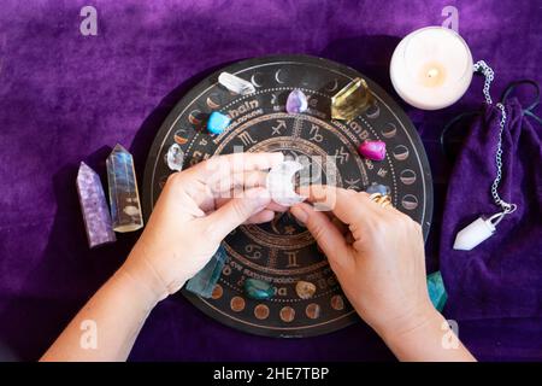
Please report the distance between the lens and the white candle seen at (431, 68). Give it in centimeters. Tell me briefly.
Estimated at 88.5 cm.
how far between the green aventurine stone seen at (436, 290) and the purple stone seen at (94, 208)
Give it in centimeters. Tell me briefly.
Approximately 36.0 cm.
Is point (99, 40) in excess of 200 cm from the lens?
No
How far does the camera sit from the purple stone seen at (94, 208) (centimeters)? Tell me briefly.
90.2 cm or so.
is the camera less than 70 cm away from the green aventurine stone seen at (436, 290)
No
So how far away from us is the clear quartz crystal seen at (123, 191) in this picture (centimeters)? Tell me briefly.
It's 89.6 cm away.
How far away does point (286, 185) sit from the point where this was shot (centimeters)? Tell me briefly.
That's 86.1 cm.
